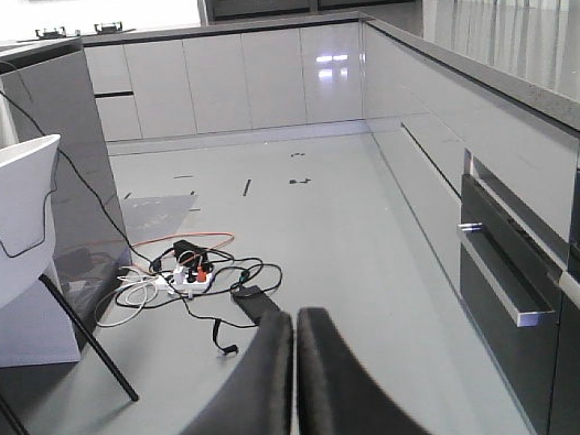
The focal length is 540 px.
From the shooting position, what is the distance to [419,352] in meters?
1.590

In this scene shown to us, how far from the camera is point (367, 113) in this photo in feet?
11.965

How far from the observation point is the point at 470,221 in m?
1.458

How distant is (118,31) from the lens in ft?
12.860

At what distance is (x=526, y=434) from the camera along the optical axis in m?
1.276

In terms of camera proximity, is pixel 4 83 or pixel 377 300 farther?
pixel 377 300

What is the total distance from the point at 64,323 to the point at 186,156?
216.4cm

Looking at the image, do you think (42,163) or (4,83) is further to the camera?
(4,83)

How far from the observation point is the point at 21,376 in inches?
65.90

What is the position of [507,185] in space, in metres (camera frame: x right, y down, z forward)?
(0.444, -0.065, 1.115)

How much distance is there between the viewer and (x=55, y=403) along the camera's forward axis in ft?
5.066

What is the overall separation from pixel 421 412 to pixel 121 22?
11.909ft

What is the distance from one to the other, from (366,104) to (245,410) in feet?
12.018

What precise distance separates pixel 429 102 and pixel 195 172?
6.337 ft

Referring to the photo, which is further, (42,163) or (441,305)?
(441,305)

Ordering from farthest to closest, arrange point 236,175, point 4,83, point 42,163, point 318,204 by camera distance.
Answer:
1. point 236,175
2. point 318,204
3. point 4,83
4. point 42,163

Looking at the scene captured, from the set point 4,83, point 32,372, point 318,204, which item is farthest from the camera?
point 318,204

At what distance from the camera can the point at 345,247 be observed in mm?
2248

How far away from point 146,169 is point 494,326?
2686mm

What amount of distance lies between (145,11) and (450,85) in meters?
3.193

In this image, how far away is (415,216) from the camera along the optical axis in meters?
2.363

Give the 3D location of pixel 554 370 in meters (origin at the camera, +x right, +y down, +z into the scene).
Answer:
(0.485, 0.282, 1.011)

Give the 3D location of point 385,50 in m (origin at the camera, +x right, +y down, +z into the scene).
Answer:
(0.439, -0.773, 2.504)
